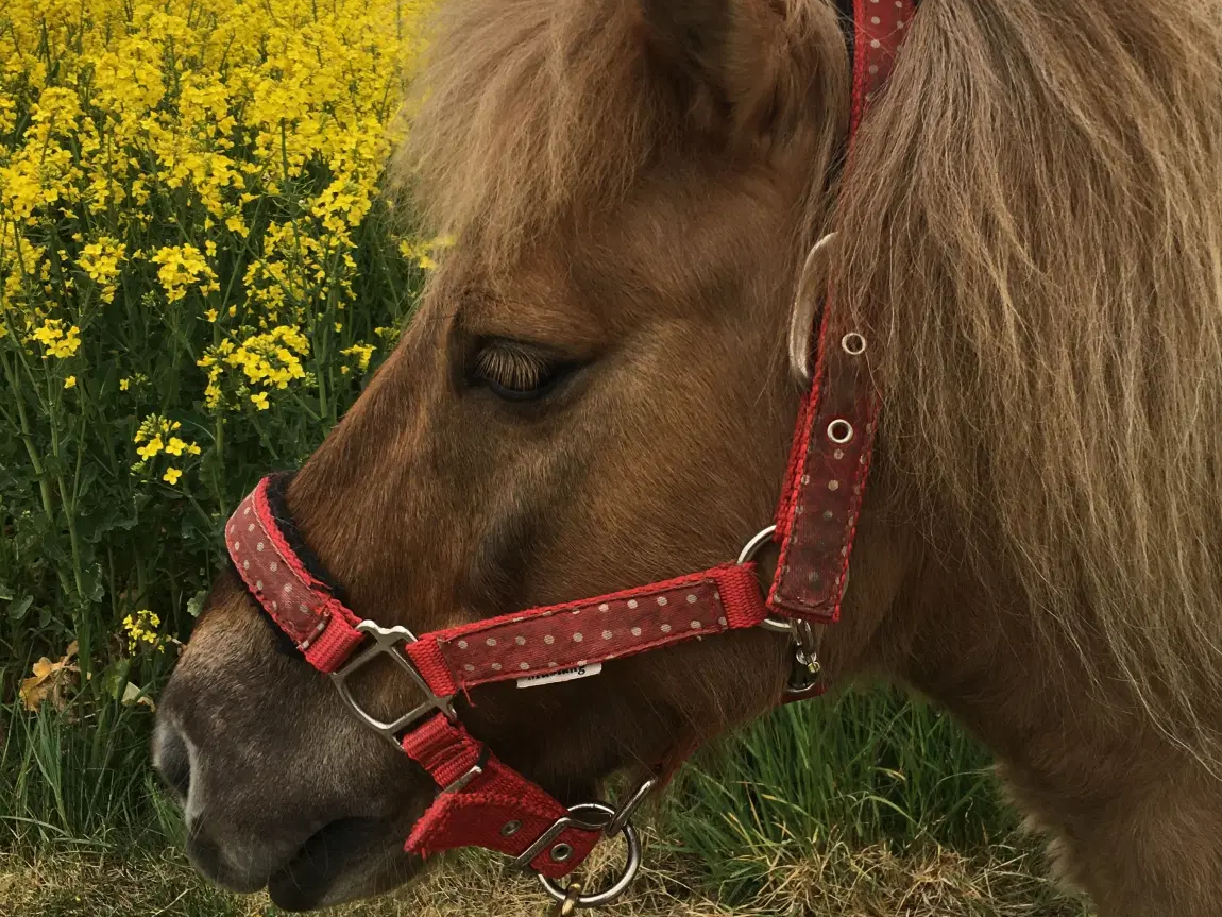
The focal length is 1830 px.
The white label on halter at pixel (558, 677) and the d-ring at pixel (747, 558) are 98 millimeters apart.
